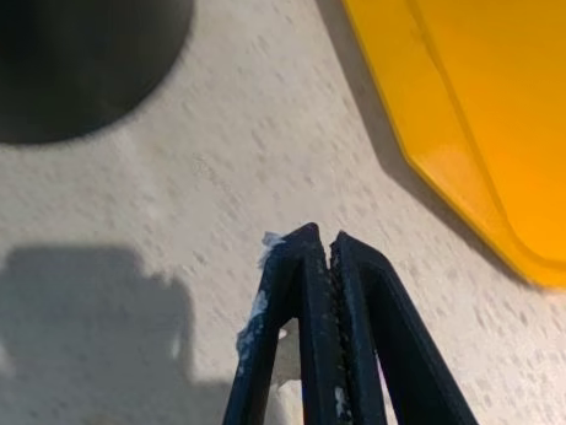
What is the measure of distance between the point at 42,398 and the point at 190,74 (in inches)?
6.15

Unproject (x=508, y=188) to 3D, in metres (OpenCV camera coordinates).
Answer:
(0.098, -0.010, 0.352)

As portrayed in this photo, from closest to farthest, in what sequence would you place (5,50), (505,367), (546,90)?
1. (5,50)
2. (505,367)
3. (546,90)

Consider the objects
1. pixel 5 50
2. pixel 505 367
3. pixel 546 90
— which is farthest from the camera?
pixel 546 90

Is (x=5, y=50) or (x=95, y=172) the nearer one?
(x=5, y=50)

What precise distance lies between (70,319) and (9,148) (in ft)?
0.273

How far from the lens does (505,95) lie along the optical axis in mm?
366

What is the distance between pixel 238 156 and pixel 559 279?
14.4 cm

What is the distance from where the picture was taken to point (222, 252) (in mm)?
341

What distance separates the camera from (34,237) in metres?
0.341

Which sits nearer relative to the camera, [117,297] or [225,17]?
[117,297]

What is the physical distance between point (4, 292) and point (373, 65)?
181 mm

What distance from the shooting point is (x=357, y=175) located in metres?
0.354

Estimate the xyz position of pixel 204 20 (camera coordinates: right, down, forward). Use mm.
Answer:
(-36, -87, 375)

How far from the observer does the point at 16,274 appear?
0.335m

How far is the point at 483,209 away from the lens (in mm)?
327

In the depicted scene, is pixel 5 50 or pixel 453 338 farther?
pixel 453 338

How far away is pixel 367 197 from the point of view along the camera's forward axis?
0.352 m

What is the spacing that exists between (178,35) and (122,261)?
100 mm

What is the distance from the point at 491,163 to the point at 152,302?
15.8 cm

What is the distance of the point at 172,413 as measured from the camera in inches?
12.57

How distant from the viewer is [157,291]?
335 millimetres

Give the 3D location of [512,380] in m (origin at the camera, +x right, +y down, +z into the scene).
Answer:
(0.095, 0.069, 0.328)
